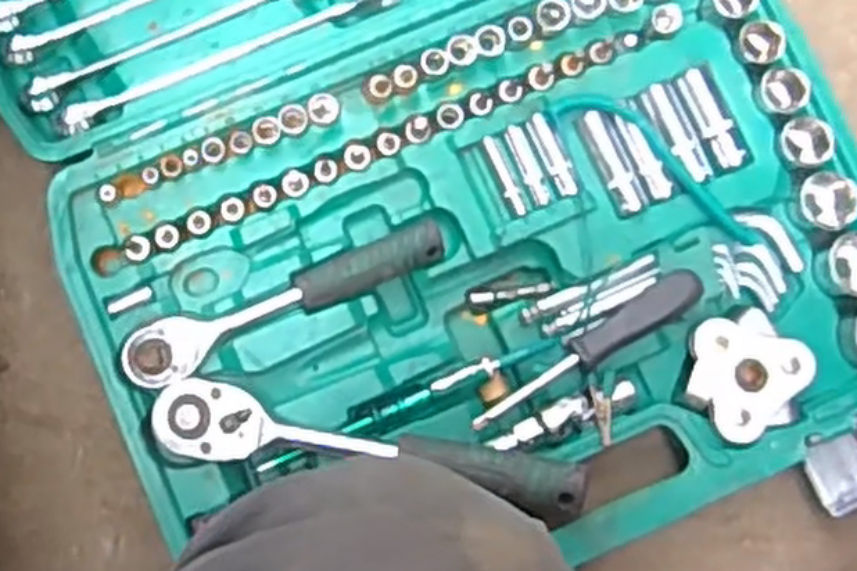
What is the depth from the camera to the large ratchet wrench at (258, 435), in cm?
56.5
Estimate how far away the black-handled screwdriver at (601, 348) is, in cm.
57.5
